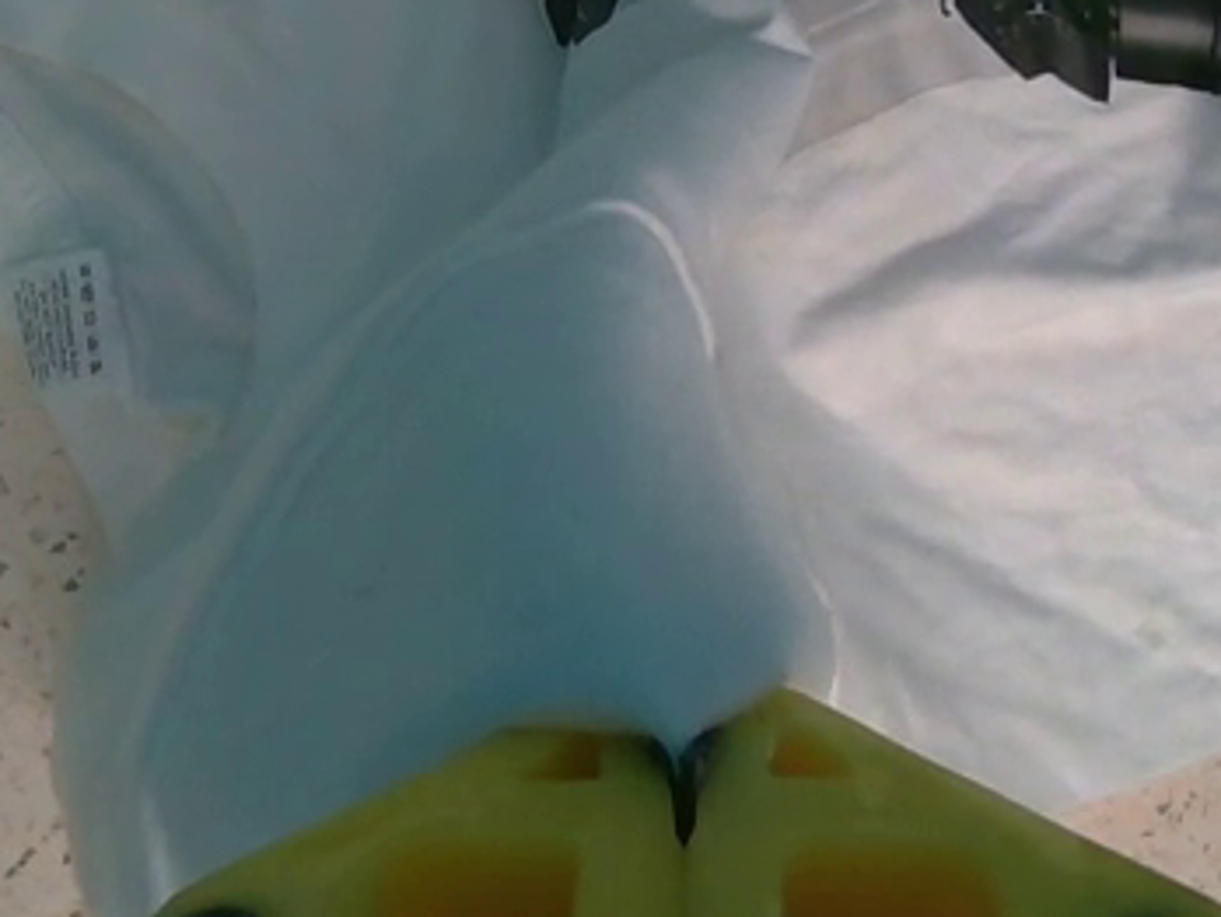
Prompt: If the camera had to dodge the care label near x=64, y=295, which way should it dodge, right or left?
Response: right

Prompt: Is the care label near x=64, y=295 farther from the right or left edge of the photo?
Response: right

